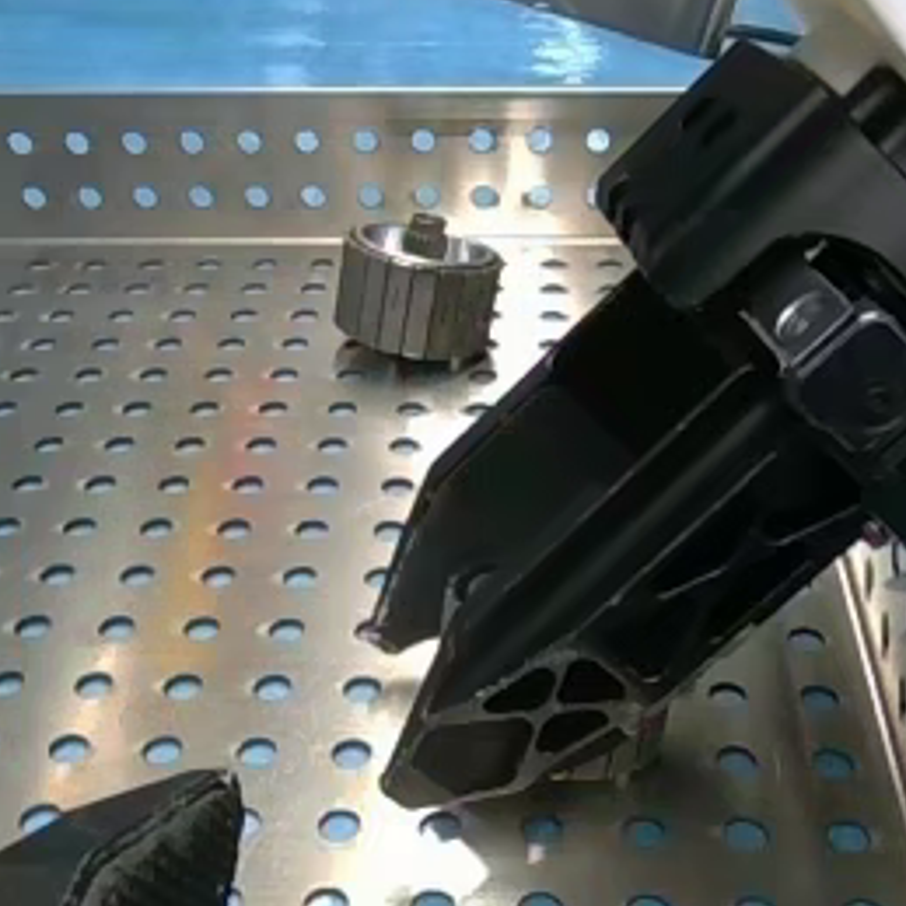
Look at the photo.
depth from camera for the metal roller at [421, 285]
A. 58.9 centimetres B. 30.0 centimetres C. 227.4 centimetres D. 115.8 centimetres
B. 30.0 centimetres
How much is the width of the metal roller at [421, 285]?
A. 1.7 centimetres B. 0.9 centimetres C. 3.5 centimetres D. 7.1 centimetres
C. 3.5 centimetres
